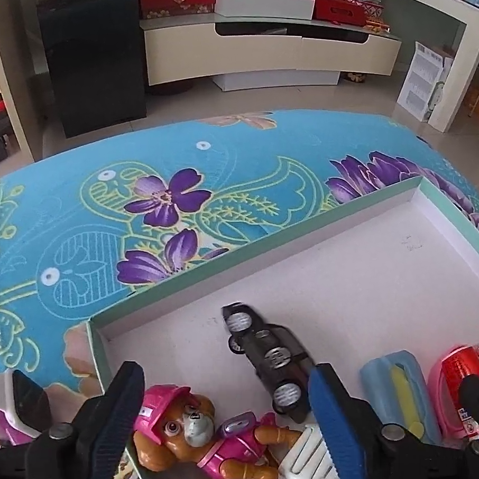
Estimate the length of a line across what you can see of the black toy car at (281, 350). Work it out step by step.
True size: about 2.7 cm
Edges: (255, 370), (297, 339)
Apparent size = sqrt((297 - 255)^2 + (370 - 339)^2) = 52 px
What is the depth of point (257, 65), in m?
1.113
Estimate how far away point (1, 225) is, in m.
0.228
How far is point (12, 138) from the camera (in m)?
1.004
